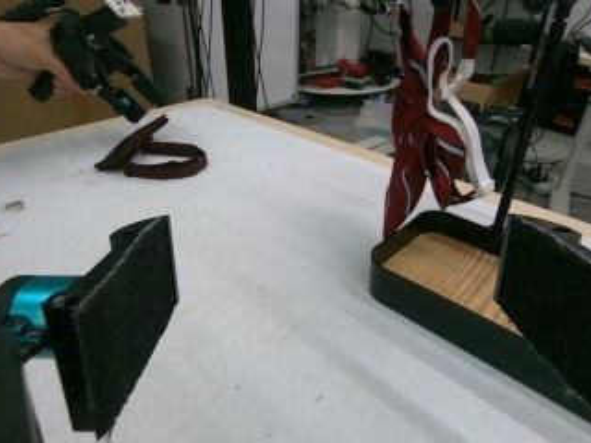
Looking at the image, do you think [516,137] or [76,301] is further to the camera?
[516,137]

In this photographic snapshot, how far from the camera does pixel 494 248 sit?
0.999ft

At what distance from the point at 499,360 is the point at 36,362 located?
26.7 cm

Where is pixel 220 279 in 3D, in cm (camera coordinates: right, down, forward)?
(-5.5, 4.3, 29.8)

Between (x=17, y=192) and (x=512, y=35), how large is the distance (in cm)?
289.9

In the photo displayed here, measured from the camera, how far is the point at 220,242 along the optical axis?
339mm

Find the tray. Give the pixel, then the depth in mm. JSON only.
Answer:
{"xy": [446, 264], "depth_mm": 299}

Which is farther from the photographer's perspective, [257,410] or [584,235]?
[584,235]

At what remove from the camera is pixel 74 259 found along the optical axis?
319mm

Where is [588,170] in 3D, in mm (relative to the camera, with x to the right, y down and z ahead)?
(1447, -251, 1973)

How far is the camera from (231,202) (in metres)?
0.397

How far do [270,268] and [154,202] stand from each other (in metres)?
0.159

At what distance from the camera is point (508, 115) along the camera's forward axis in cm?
167.4

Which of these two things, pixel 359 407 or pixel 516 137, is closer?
pixel 359 407

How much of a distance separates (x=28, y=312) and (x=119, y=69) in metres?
0.518

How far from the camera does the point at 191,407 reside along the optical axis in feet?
0.692

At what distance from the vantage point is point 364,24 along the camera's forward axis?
3.252m

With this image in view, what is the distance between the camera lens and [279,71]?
98.61 inches
